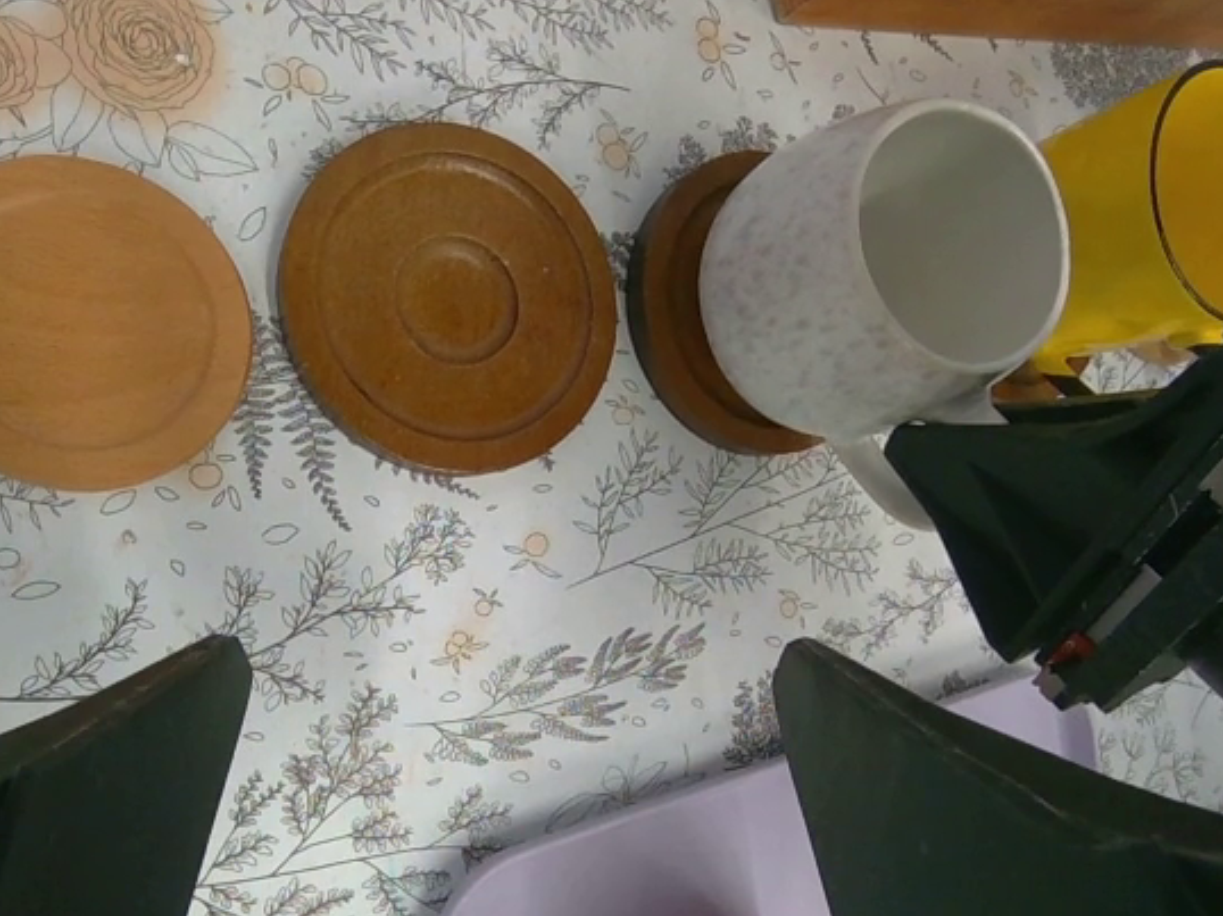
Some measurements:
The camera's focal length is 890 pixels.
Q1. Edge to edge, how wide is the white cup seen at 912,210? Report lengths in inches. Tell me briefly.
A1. Just about 3.8 inches.

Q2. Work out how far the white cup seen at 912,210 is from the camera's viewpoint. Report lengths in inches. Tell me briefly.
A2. Looks like 11.1 inches.

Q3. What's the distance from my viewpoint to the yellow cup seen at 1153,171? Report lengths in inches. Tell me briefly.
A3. About 10.9 inches from the camera.

